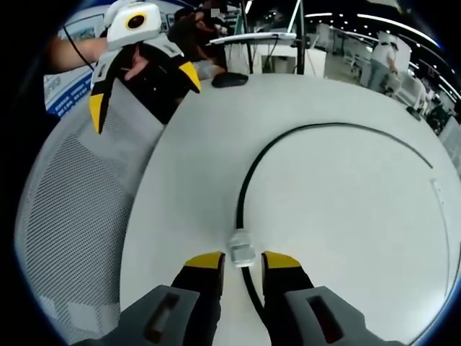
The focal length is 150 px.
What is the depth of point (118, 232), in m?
0.162
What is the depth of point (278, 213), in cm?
14.6
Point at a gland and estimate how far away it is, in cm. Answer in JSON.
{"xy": [243, 253], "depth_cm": 11.1}
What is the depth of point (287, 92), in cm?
30.5
